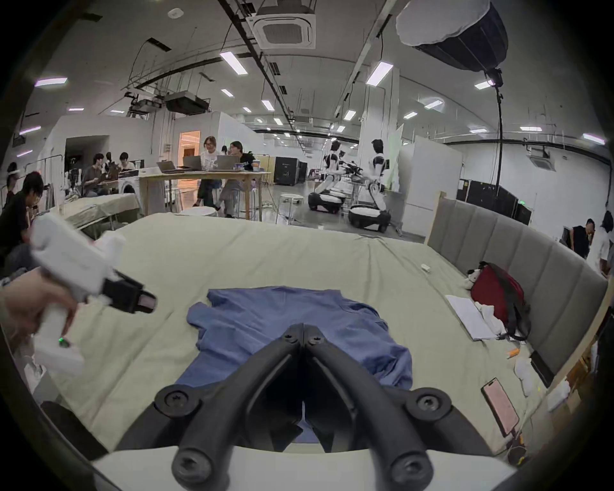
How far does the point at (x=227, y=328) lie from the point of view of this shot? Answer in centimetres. 33.4
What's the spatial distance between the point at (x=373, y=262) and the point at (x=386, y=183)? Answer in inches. 114.5
